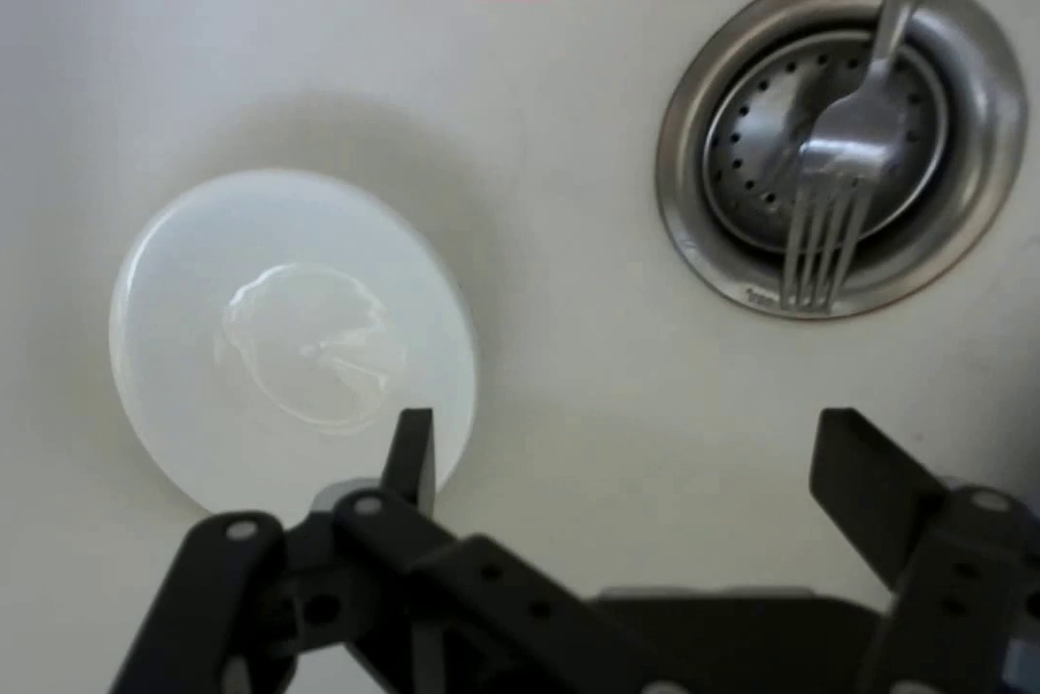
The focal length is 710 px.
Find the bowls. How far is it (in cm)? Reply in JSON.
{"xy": [285, 338], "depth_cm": 28.6}
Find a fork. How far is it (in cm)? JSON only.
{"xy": [845, 145], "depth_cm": 24.3}
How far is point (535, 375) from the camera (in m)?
0.280
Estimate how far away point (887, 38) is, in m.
0.226
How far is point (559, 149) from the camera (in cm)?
25.5
